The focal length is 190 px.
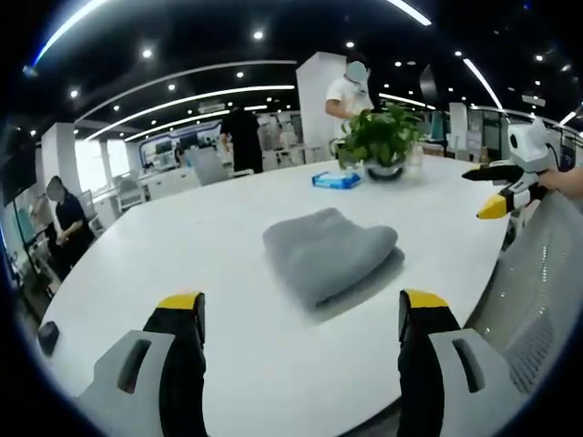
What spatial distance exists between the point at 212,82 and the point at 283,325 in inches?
190.77

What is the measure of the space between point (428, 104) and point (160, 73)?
4.355 m

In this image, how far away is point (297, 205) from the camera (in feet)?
1.832

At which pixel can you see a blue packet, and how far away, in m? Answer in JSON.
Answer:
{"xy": [333, 180], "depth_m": 0.684}

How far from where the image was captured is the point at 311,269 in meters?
0.242

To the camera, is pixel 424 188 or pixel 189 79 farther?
pixel 189 79

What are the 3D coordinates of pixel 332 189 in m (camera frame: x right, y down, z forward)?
(0.116, -0.078, 0.674)

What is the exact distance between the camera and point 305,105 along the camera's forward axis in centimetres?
359.4

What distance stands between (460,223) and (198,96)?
5.279 metres

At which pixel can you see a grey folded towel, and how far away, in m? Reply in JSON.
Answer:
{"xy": [329, 253], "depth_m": 0.268}

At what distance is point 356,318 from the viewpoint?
192mm

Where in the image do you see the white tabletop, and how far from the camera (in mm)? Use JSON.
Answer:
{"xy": [209, 228], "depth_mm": 473}

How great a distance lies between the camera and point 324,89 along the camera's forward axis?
9.920 feet

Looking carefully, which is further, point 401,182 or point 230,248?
point 401,182

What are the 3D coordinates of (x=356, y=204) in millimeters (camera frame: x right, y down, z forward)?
(159, -21, 520)

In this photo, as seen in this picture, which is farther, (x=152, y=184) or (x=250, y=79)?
(x=250, y=79)

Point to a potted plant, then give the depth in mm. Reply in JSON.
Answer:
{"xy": [382, 138], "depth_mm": 617}

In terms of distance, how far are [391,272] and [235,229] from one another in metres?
0.354

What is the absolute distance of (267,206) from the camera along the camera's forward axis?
57.9cm

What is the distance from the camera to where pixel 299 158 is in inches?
160.04

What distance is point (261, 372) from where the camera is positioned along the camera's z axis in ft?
0.451
